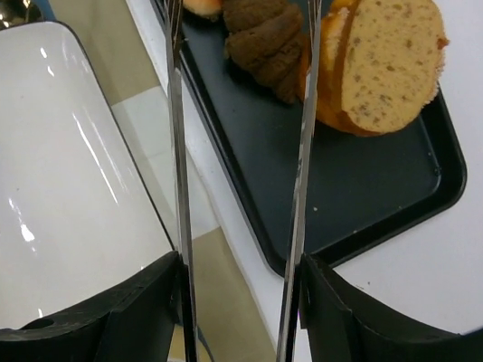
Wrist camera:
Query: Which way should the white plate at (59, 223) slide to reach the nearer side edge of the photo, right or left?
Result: left
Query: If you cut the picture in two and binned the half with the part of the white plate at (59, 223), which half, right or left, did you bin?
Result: left
